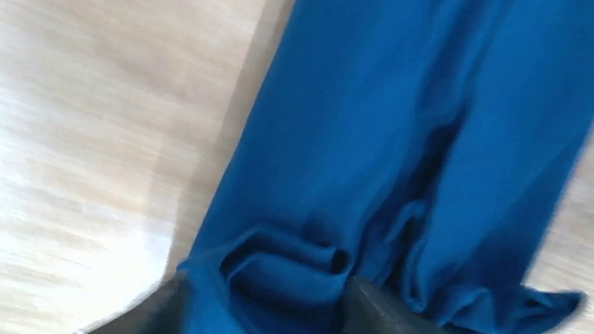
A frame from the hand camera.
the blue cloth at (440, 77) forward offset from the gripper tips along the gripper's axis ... 10.4 cm.
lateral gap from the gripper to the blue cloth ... 7.7 cm right.
